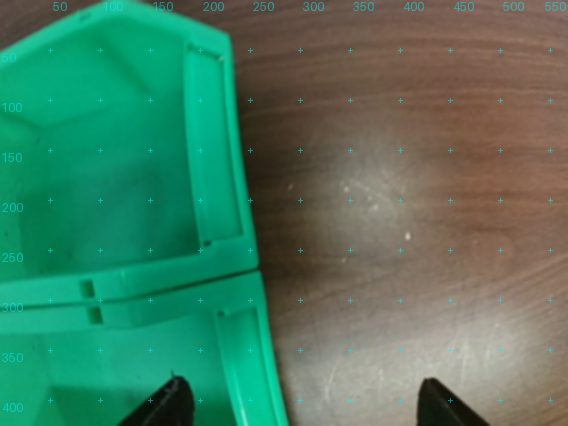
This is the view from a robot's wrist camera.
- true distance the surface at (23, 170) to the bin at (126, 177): 9.2 centimeters.
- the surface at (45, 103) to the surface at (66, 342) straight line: 15.3 centimeters.
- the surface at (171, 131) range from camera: 18.4 centimeters.
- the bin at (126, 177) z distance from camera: 18.3 centimeters.
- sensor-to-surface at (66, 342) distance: 17.9 centimeters.
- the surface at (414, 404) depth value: 17.3 centimeters.
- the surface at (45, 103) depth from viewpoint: 15.7 centimeters.
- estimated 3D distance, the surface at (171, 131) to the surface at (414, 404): 22.4 centimeters.
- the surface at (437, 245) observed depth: 17.8 centimeters.
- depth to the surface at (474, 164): 17.9 centimeters.
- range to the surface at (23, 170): 18.5 centimeters.
